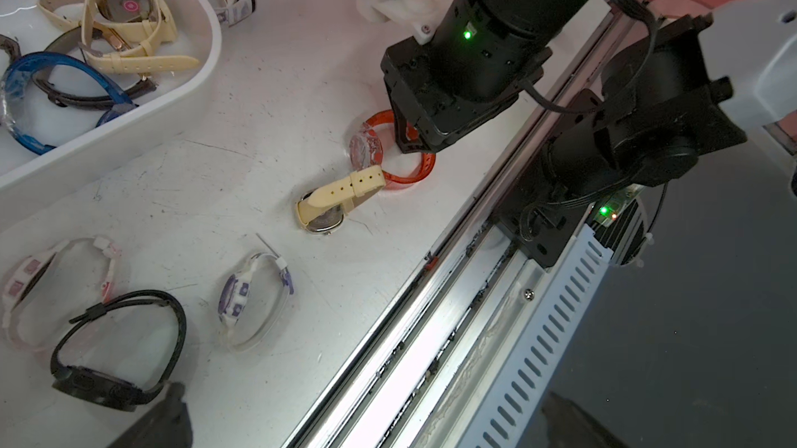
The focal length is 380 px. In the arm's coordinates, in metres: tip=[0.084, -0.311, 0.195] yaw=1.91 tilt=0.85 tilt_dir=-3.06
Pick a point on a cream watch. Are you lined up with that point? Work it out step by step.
Cream watch: pixel (334, 196)
Going straight down, the gripper lands at: (290, 377)
Error right in the image ≈ 0.017 m
Error up in the image ≈ 0.106 m
Image right, in the arm's axes = (cos(yaw), sin(yaw)) = (cos(1.91), sin(1.91)) = (-0.333, 0.943)
Image up, in the arm's axes = (-sin(yaw), cos(yaw)) = (-0.943, -0.333)
Move = error right × image right + error up × image up = 0.017 × (-0.333, 0.943) + 0.106 × (-0.943, -0.333) = (-0.106, -0.019) m
Target = tip + move = (0.084, -0.311) + (-0.106, -0.019) = (-0.022, -0.330) m
Distance to move = √((-0.106)² + (-0.019)²) = 0.108 m
Lined up (within 0.02 m)? 0.108 ≥ 0.02, so no
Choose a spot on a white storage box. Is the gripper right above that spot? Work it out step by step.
White storage box: pixel (172, 124)
Going straight down, the gripper lands at: (290, 377)
Error right in the image ≈ -0.093 m
Error up in the image ≈ 0.155 m
Image right, in the arm's axes = (cos(yaw), sin(yaw)) = (cos(1.91), sin(1.91)) = (-0.333, 0.943)
Image up, in the arm's axes = (-sin(yaw), cos(yaw)) = (-0.943, -0.333)
Move = error right × image right + error up × image up = -0.093 × (-0.333, 0.943) + 0.155 × (-0.943, -0.333) = (-0.115, -0.139) m
Target = tip + move = (0.084, -0.311) + (-0.115, -0.139) = (-0.031, -0.450) m
Distance to move = √((-0.115)² + (-0.139)²) = 0.180 m
Lined up (within 0.02 m)? 0.180 ≥ 0.02, so no
